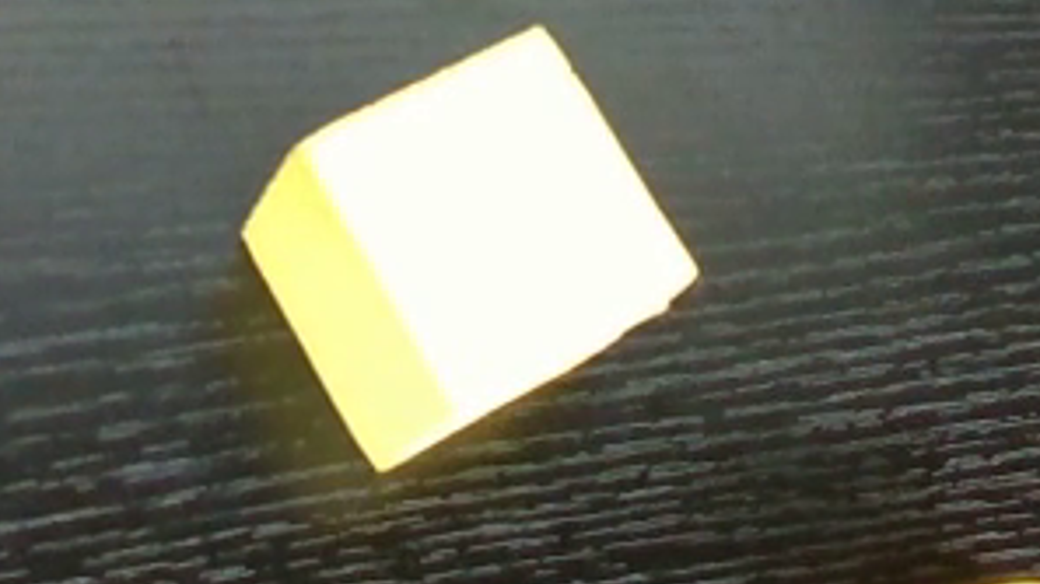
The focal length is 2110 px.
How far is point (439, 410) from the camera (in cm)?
24.2
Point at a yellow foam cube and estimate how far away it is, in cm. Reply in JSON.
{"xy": [456, 239], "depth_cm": 24.4}
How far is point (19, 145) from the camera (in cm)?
27.5
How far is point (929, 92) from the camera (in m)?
0.32
